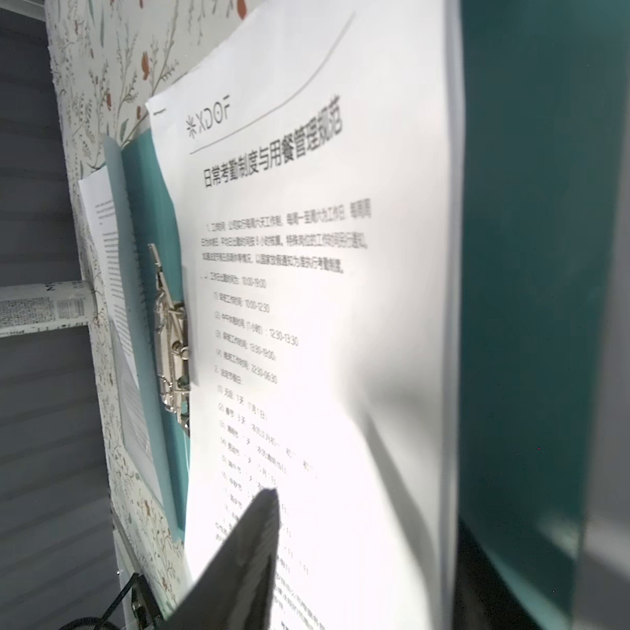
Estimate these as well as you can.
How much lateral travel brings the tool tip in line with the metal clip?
10.8cm to the left.
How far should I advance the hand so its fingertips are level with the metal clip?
13.3cm.
